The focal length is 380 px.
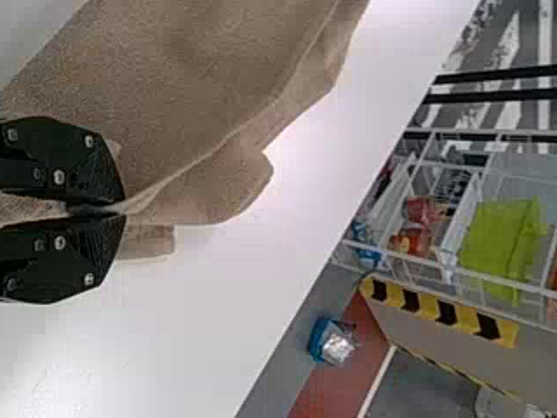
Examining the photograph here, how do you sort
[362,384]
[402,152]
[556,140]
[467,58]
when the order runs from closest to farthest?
[556,140], [402,152], [362,384], [467,58]

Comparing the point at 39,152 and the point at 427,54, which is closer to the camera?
the point at 39,152

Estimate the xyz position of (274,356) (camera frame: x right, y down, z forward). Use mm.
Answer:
(-24, 691, 1775)

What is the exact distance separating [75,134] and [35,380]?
0.189 metres

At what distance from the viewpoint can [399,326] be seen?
7.934ft

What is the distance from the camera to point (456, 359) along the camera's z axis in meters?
2.307

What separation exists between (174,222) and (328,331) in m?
1.811

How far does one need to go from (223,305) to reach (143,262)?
4.17 inches

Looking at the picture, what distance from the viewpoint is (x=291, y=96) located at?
371 millimetres

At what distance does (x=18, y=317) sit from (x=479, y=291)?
157.2cm

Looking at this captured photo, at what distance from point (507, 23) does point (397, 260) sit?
3338mm

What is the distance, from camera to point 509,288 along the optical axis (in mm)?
1376

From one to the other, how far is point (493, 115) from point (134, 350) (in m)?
4.404

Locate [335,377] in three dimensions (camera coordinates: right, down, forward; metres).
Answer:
(0.329, 0.994, 2.258)

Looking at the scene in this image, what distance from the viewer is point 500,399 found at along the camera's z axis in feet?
18.274

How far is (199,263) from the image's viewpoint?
33.8cm

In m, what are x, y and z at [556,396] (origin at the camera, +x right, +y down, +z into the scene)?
(1.379, 0.935, 1.978)

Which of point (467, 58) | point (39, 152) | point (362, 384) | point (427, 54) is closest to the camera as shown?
point (39, 152)

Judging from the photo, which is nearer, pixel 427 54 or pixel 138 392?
pixel 138 392

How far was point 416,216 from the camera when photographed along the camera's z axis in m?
1.609

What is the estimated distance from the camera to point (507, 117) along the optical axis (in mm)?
4302

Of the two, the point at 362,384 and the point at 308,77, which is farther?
the point at 362,384

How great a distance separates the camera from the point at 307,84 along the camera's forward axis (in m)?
0.383
